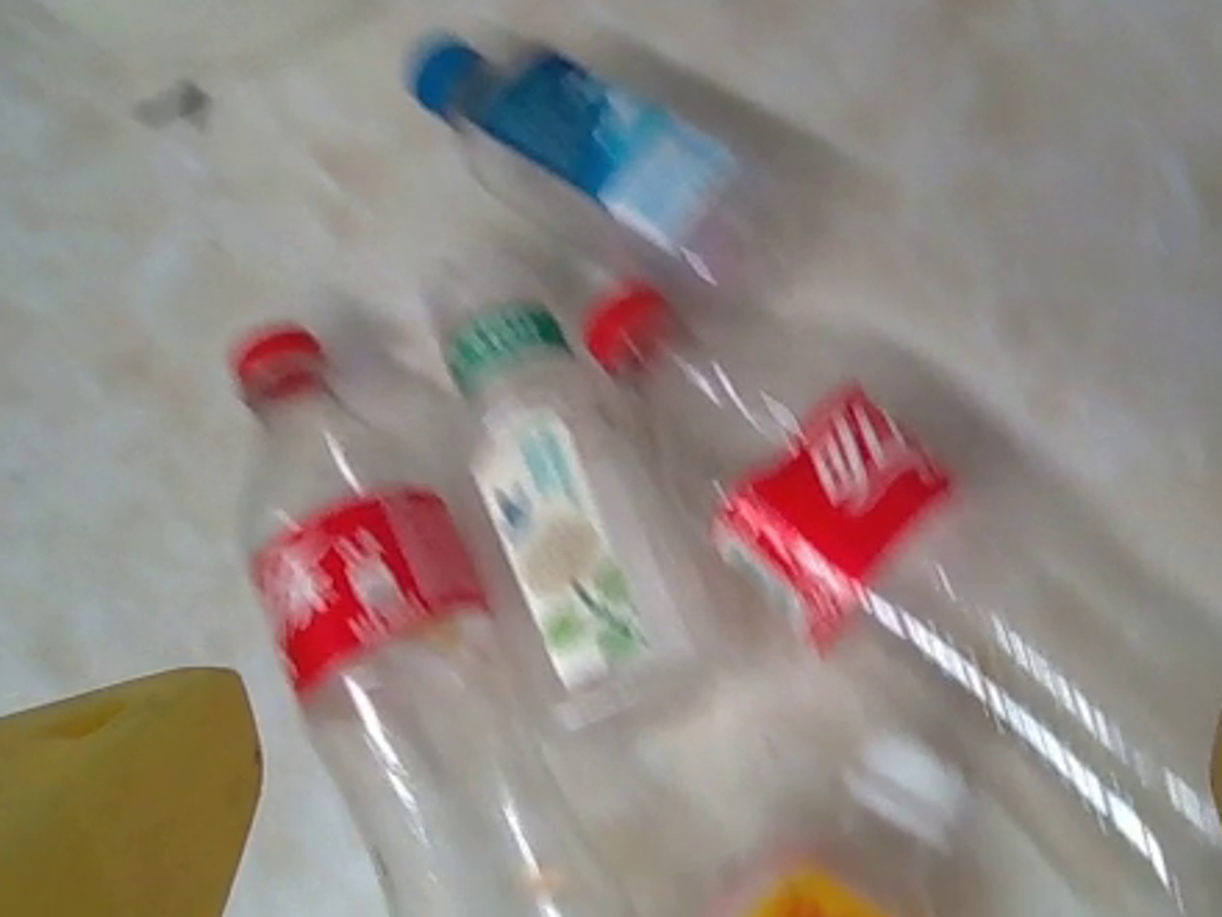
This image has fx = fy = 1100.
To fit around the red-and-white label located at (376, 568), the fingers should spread 5.8 cm.
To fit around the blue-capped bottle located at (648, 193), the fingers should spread 5.8 cm.
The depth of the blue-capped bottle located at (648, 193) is 35.6 cm.
